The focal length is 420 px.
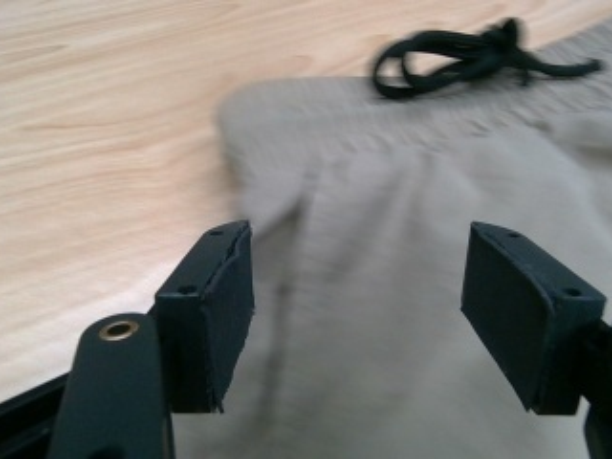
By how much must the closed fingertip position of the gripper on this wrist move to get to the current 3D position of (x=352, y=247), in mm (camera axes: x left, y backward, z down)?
(-4, -44, -1)

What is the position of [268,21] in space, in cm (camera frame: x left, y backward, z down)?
(2.2, -24.2, -12.1)

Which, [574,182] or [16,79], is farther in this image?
[16,79]

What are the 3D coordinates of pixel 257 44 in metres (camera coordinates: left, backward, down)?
(0.027, -0.230, -0.102)

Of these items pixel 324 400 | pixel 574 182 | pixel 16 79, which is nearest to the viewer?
pixel 324 400

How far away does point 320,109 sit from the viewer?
0.199m

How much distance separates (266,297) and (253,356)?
2.0 cm

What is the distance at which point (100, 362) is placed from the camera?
6.0cm

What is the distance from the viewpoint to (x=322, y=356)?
0.123m

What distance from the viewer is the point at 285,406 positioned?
0.423 ft

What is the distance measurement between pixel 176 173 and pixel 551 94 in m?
0.190

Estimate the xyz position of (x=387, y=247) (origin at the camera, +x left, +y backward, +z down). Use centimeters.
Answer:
(-3.1, -15.7, 0.7)

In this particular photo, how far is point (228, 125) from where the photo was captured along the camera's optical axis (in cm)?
19.4

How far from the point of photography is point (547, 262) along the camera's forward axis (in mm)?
78

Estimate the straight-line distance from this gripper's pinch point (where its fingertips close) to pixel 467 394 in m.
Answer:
0.050

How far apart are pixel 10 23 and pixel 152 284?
19.3cm

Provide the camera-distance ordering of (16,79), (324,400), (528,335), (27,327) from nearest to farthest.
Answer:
(528,335)
(324,400)
(27,327)
(16,79)

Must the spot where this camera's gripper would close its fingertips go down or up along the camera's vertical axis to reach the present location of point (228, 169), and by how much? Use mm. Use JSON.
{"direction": "up", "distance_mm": 34}

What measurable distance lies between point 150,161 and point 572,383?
0.171 metres

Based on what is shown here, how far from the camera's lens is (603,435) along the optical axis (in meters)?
0.060

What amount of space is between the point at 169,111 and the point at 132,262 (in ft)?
0.267

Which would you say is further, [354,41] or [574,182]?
[354,41]

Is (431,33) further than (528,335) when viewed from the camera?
Yes

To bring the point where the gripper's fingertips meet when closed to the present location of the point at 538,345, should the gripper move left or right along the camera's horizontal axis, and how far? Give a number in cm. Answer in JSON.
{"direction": "right", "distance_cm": 2.7}

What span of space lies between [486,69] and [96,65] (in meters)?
0.199

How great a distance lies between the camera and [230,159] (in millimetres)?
185

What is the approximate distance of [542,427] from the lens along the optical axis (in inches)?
4.21
